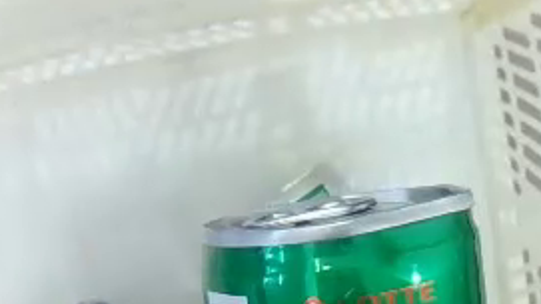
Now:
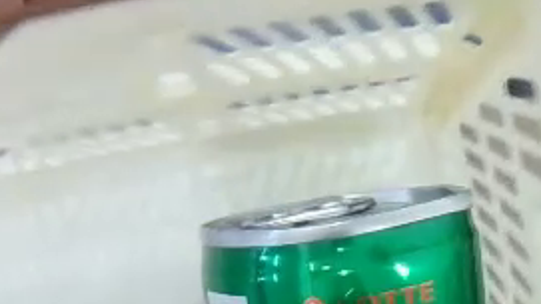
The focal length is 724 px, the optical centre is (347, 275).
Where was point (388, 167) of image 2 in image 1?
[427, 64]
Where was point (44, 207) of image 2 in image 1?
[115, 99]
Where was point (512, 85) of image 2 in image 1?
out of view
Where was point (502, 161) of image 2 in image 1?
out of view
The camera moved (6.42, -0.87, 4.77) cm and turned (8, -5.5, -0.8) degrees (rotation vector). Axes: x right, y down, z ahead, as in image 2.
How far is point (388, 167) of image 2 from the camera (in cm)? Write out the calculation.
Match in image 1: (427, 64)
Lens distortion: too large to triangulate
Depth by eye: about 34.5 cm
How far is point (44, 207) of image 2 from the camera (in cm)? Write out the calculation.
Match in image 1: (115, 99)
Lens distortion: too large to triangulate
Depth by eye: about 33.9 cm
